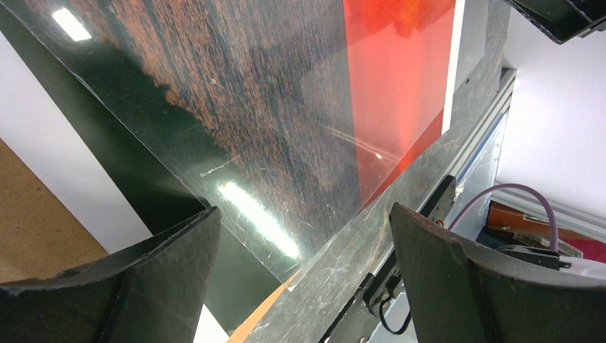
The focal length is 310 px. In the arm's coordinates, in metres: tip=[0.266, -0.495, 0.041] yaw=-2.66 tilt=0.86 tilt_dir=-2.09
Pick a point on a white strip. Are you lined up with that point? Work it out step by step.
White strip: pixel (38, 133)
Going straight down, the gripper lands at: (265, 188)
Gap right in the image ≈ -0.084 m
Gap up in the image ≈ 0.052 m
Image right, in the arm's axes = (cos(yaw), sin(yaw)) = (cos(-2.66), sin(-2.66)) = (-0.886, -0.463)
Image up, in the arm's axes = (-sin(yaw), cos(yaw)) = (0.463, -0.886)
Move = gap right · image right + gap up · image up = -0.084 · (-0.886, -0.463) + 0.052 · (0.463, -0.886) = (0.099, -0.007) m
New position = tip + move = (0.266, -0.495) + (0.099, -0.007) = (0.365, -0.502) m
Length of the move = √(0.099² + (-0.007)²) = 0.099 m
Lined up (within 0.02 m)? 0.099 ≥ 0.02, so no
